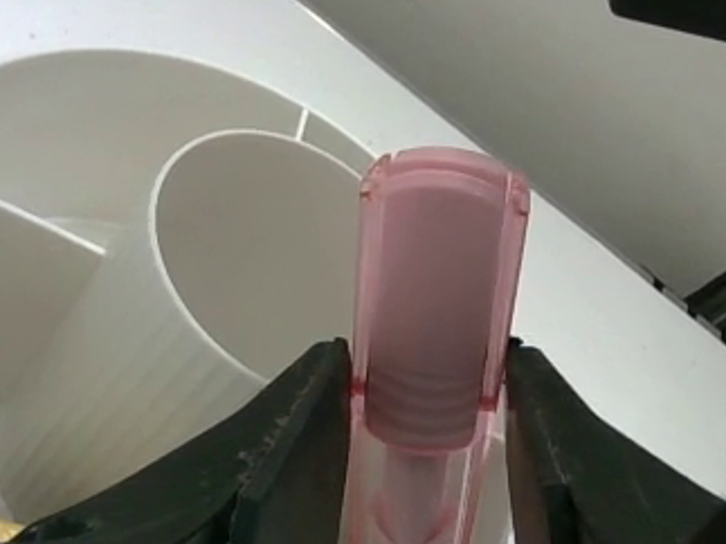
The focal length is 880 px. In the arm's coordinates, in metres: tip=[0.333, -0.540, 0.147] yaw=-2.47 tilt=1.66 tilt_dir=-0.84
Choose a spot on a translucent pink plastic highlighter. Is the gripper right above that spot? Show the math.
Translucent pink plastic highlighter: pixel (437, 284)
Going straight down, the gripper lands at: (422, 368)
Gap right in the image ≈ -0.008 m
Gap up in the image ≈ 0.003 m
Image right, in the arm's axes = (cos(yaw), sin(yaw)) = (cos(-2.47), sin(-2.47)) = (-0.783, -0.622)
Image up, in the arm's axes = (-sin(yaw), cos(yaw)) = (0.622, -0.783)
Move = gap right · image right + gap up · image up = -0.008 · (-0.783, -0.622) + 0.003 · (0.622, -0.783) = (0.008, 0.003) m
Goal = tip + move = (0.333, -0.540) + (0.008, 0.003) = (0.341, -0.537) m
Distance to move = √(0.008² + 0.003²) = 0.009 m
Lined up (within 0.02 m)? 0.009 < 0.02, so yes
